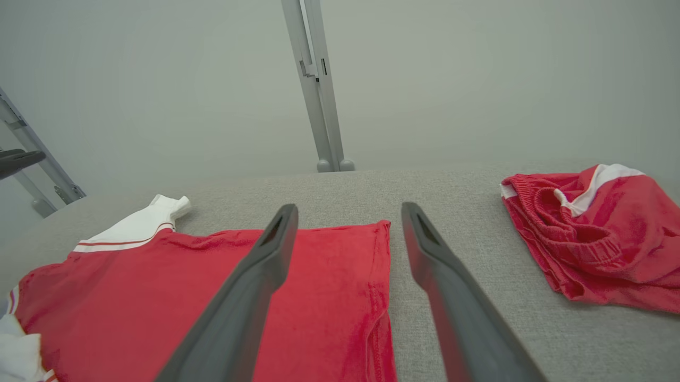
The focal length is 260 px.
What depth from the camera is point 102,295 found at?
275mm

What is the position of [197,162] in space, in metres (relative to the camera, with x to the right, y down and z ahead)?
(-0.450, -0.085, 0.838)

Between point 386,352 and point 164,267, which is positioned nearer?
point 386,352

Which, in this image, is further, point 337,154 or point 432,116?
point 337,154

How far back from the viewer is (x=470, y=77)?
57.6 cm

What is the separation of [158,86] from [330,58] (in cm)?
48.9

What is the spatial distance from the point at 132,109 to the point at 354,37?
26.76 inches

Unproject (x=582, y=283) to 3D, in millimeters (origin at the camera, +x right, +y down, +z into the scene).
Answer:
(183, 71, 189)

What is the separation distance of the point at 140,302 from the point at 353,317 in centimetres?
21.8

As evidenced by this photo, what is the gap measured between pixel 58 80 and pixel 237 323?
1115 mm

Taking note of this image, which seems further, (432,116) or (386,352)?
(432,116)

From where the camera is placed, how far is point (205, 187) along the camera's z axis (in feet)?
1.522

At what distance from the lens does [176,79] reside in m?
0.691

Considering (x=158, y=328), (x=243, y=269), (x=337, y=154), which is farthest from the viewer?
(x=337, y=154)

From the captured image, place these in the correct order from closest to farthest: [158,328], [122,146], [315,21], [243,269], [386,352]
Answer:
[243,269], [386,352], [158,328], [315,21], [122,146]

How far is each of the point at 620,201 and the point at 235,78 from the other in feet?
2.438

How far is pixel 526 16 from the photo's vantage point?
49.8 centimetres

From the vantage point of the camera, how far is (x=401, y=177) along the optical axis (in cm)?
39.5

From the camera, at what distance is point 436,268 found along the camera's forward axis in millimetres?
76

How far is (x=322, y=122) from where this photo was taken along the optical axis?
0.700 meters

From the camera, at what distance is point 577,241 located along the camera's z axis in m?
0.209

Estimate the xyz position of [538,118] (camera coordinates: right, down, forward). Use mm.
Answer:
(467, -166, 599)

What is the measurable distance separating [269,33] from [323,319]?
2.026ft
